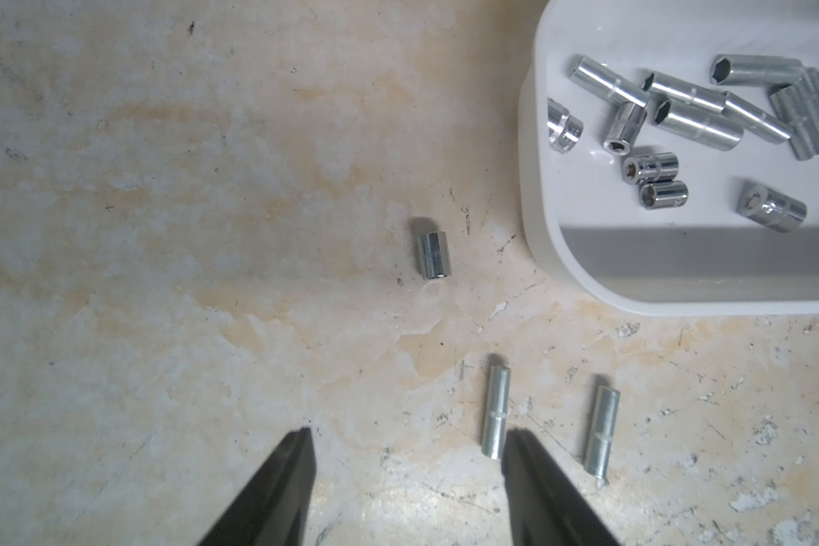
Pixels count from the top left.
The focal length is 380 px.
Please tell me the depth of the slim socket at (669, 87) as seen from the camera.
Options: 12.3 cm | 6.3 cm | 23.9 cm
23.9 cm
Please tell me the depth of the long socket at (494, 434) as seen from the camera.
Options: 21.7 cm | 42.3 cm
21.7 cm
Please tell me the depth of the short socket at (650, 168) as seen from the camera.
Options: 23.4 cm | 6.4 cm | 12.3 cm | 3.4 cm
23.4 cm
Where do I need to move, side to side and up and down, to be pointing at the slim socket at (669, 87)?
Options: 16.1 cm left, 6.0 cm down | 16.1 cm left, 6.0 cm up | 16.1 cm right, 6.0 cm down | 16.1 cm right, 6.0 cm up
16.1 cm right, 6.0 cm up
What translation, sideways and vertical only, points the jaws at the short socket at (650, 168)?
Options: 14.6 cm left, 1.8 cm up | 14.6 cm right, 1.8 cm up
14.6 cm right, 1.8 cm up
Should the jaws be shifted right to match up with the long socket at (494, 434)?
Options: Yes | No
Yes
